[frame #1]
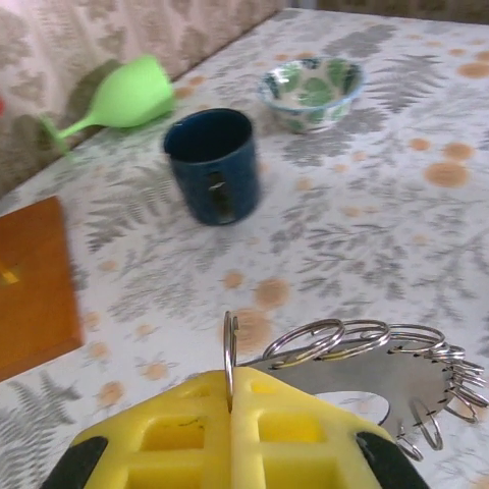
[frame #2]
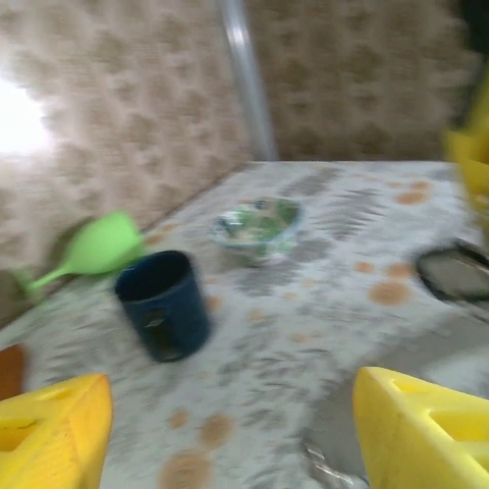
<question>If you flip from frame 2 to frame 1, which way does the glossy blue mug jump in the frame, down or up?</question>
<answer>up</answer>
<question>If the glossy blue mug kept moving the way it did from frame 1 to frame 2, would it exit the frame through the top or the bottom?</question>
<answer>the bottom</answer>
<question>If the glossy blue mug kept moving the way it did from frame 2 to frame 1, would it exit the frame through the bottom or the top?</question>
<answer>the top</answer>
